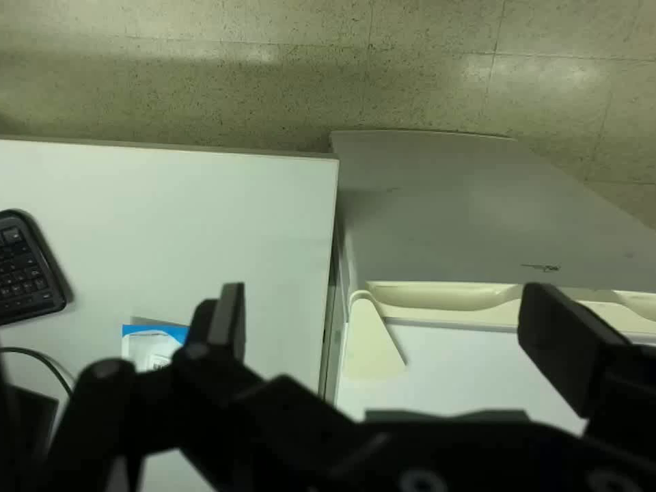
camera depth of the spot at pixel (x=115, y=112): 51 inches
more distant: the spot at pixel (x=296, y=67) or the cream wedge at (x=373, y=342): The spot at pixel (x=296, y=67)
range to the spot at pixel (x=89, y=290): 28 inches
the spot at pixel (x=559, y=341) distance from lens: 6 inches
